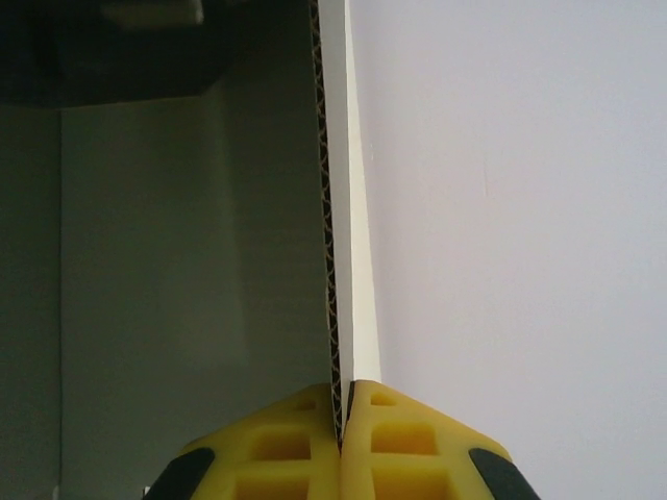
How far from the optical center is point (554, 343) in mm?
411

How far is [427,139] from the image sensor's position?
0.431m

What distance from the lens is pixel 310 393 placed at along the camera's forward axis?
3.32 inches

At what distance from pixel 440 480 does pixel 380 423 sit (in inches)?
0.61

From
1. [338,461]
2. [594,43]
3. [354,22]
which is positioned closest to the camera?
[338,461]

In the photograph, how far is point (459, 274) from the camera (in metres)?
0.440

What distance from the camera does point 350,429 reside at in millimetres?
69

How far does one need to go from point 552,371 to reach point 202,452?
0.438 metres

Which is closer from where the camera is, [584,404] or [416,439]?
[416,439]

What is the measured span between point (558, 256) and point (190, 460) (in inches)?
16.54

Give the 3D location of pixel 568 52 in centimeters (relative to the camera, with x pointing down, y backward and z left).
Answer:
(-18.4, -37.6, -21.7)

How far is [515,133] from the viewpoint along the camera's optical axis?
1.314 ft

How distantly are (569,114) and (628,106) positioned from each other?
4.8 cm

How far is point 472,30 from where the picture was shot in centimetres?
39.8

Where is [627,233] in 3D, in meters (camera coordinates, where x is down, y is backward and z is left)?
(-0.015, -0.379, -0.275)

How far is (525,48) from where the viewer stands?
0.387m

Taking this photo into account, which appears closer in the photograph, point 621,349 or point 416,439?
point 416,439

